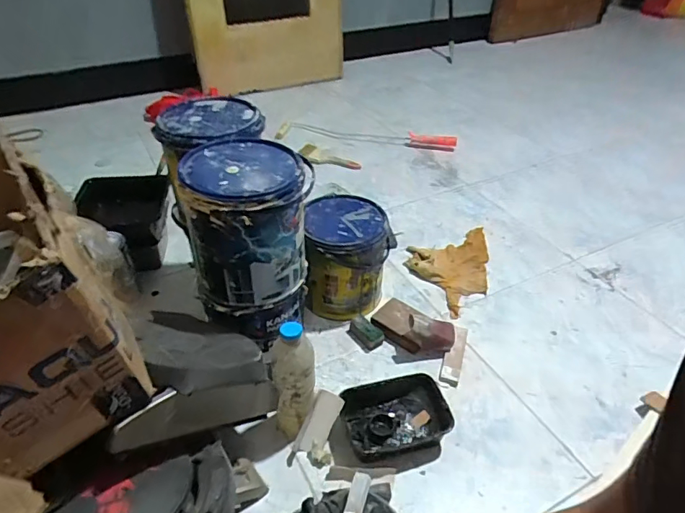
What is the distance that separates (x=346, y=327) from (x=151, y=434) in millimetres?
480

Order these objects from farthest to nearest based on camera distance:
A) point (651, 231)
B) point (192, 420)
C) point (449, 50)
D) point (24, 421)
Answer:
point (449, 50) > point (651, 231) > point (192, 420) > point (24, 421)

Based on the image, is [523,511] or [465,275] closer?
[523,511]

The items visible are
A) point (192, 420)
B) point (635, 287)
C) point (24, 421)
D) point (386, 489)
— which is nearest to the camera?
point (24, 421)

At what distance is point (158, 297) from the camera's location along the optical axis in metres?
1.029

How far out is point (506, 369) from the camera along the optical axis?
917 millimetres

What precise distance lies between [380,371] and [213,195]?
463 mm

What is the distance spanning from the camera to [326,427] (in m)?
0.777

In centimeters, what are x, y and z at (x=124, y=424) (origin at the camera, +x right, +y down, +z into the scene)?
(-24.5, 18.9, 54.9)

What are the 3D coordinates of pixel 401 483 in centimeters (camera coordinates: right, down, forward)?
(8.9, 34.5, 74.0)

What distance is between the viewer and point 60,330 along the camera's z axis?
45.7 cm

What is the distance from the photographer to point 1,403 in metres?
0.454

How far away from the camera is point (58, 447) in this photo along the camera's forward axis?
51.2 cm

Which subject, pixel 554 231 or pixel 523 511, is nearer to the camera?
pixel 523 511

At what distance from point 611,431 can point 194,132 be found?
84.7cm

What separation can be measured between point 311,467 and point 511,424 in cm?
34.5

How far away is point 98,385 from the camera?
0.510 metres

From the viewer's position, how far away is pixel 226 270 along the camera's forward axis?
28.20 inches

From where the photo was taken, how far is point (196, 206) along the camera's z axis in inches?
25.75

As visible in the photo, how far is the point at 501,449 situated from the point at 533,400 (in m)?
0.122

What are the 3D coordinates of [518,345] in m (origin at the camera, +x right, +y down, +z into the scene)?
(0.346, 0.175, 0.961)

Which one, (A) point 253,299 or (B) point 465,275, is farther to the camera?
(B) point 465,275

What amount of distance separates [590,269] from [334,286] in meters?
0.629
